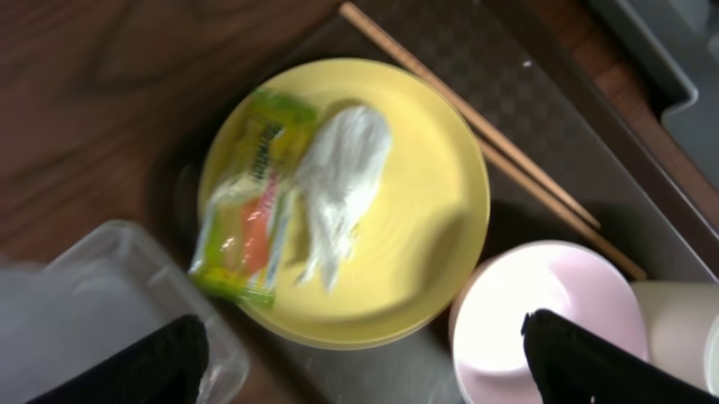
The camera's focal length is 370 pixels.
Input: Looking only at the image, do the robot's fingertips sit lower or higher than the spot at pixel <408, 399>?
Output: In the image, the robot's fingertips appear higher than the spot at pixel <408, 399>.
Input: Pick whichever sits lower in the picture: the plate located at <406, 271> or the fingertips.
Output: In the picture, the fingertips appear lower than the plate located at <406, 271>.
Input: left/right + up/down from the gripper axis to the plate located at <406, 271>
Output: Shift 3.1cm right and 8.1cm down.
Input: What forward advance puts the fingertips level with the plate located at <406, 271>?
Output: 13.4cm more.
